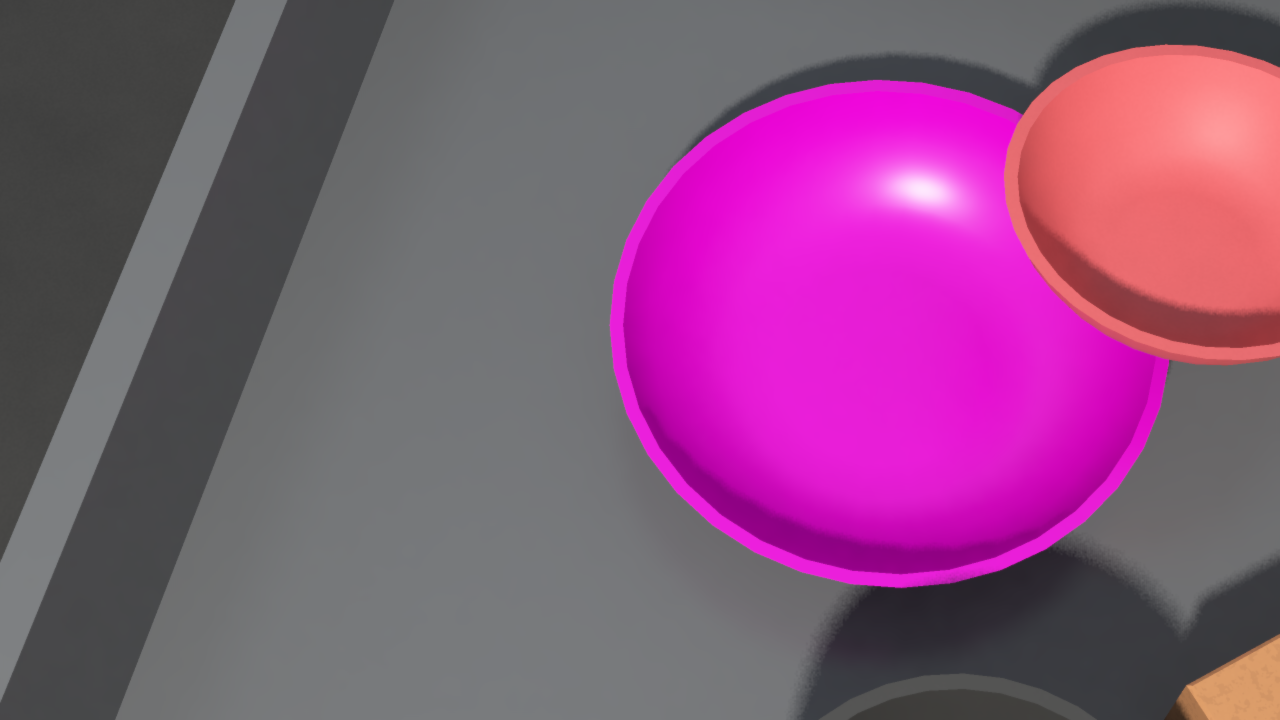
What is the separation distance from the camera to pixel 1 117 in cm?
60.3

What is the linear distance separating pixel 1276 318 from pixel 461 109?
20.3 cm

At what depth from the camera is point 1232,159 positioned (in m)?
0.55

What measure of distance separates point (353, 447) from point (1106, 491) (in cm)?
17.2

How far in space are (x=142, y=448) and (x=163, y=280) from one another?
36mm

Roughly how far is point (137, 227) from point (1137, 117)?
240 mm

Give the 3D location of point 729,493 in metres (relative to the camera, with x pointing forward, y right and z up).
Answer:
(0.539, 0.020, -0.030)

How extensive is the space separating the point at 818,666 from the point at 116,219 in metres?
0.20

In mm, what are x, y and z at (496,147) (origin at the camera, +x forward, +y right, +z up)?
(593, -35, 52)

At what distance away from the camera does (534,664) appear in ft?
1.77

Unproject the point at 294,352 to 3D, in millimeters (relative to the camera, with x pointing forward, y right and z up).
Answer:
(572, -82, 2)

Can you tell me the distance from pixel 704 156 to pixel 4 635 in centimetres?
19.3

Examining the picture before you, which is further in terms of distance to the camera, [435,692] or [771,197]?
[771,197]

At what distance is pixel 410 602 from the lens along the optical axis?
546 millimetres

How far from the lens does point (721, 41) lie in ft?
1.98

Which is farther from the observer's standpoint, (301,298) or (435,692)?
(301,298)

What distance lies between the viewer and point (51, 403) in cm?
57.1

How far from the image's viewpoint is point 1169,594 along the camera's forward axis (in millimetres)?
543

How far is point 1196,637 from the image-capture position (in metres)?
0.54

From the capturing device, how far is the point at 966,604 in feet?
1.78
